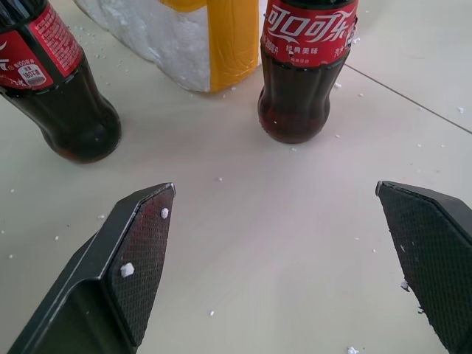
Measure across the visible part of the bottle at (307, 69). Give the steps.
Physical size: about 4.7 cm
Edges: (263, 67), (338, 72)
Apparent size = sqrt((338 - 263)^2 + (72 - 67)^2) = 75 px
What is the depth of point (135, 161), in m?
0.240
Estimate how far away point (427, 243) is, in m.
0.074
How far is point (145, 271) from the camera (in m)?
0.075
